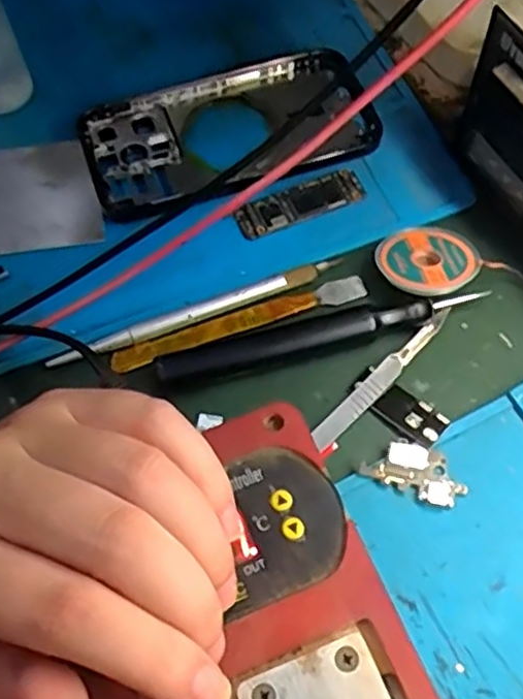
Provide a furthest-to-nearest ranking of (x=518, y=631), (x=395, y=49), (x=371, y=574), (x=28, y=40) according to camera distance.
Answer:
(x=395, y=49) > (x=28, y=40) > (x=518, y=631) > (x=371, y=574)

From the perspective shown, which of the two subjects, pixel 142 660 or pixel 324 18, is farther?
pixel 324 18

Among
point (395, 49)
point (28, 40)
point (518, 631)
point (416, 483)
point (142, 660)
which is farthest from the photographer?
point (395, 49)

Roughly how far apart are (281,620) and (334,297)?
161mm

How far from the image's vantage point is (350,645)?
199mm

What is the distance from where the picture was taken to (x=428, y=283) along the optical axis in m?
0.31

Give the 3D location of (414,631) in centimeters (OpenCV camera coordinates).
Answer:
(5.7, 10.5, 25.5)

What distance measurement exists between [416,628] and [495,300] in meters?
0.15

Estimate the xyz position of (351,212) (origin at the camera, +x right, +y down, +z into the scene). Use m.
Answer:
(0.044, -0.066, 0.342)

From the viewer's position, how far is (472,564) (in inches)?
10.44

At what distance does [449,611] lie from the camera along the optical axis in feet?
0.85

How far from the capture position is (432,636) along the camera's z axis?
0.25 m

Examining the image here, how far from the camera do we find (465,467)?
283mm

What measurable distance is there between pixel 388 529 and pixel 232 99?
0.24m

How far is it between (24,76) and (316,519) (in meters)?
0.27

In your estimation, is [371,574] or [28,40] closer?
[371,574]

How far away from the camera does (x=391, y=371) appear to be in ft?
0.99

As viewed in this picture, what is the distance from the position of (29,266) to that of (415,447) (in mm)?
200

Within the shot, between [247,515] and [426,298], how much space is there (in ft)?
0.45

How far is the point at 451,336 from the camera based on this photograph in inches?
12.27

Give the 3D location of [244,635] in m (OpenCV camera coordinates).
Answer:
(-0.005, 0.085, 0.204)

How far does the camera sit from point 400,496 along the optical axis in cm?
27.7

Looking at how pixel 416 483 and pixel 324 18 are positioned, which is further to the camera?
pixel 324 18
